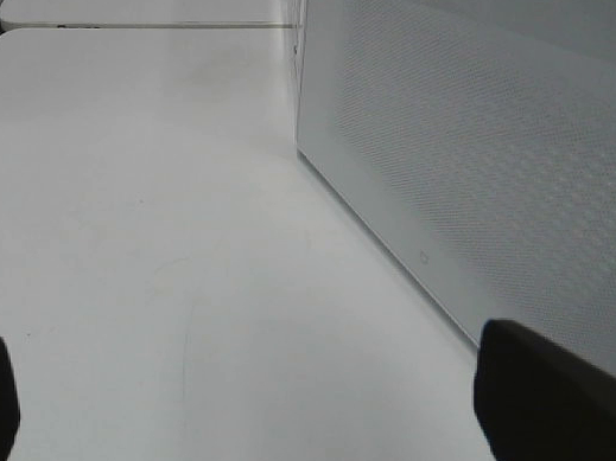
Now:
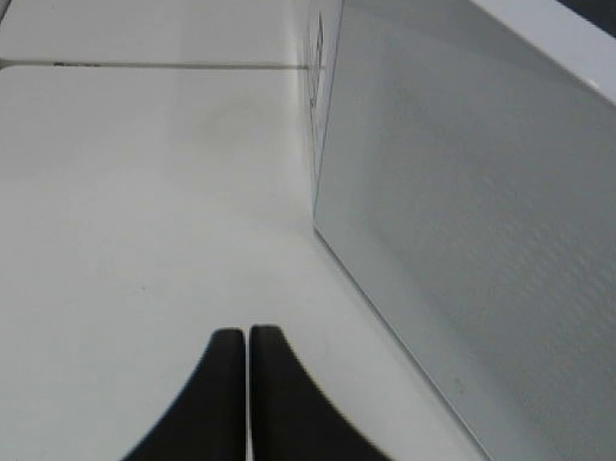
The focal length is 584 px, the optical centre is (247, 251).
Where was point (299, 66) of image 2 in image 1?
[284, 25]
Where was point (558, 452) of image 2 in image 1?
[503, 290]
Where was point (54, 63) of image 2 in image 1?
[56, 25]
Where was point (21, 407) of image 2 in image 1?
[31, 293]
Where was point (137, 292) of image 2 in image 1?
[134, 204]
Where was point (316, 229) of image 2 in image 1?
[299, 151]
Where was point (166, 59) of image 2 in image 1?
[160, 22]
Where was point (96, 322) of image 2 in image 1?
[98, 228]
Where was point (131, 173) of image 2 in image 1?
[128, 112]
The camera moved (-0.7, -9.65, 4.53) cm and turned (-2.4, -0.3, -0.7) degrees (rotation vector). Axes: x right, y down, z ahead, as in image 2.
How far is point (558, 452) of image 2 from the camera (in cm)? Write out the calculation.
Same point in image 1: (503, 290)
Lens distortion: small
With the camera's turn undone = (503, 290) rotated by (2.4, 0.3, 0.7) degrees = (506, 269)
Shift in y = 269 - 452 = -183 px
Pixels from centre = 269 - 251 = 18 px
Depth = (focal length * move down - pixels from centre * move ahead) / shift = (584 * (-9.65) - 18 * 4.53) / (-183) = (-5635.6 - 81.54) / (-183) = -5717.14 / (-183) = 31.2 cm
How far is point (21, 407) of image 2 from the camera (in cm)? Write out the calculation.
Same point in image 1: (31, 293)
Lens distortion: small
With the camera's turn undone = (31, 293) rotated by (2.4, 0.3, 0.7) degrees = (35, 266)
Shift in y = 266 - 407 = -141 px
Pixels from centre = 266 - 251 = 15 px
Depth = (focal length * move down - pixels from centre * move ahead) / shift = (584 * (-9.65) - 15 * 4.53) / (-141) = (-5635.6 - 67.95) / (-141) = -5703.55 / (-141) = 40.5 cm
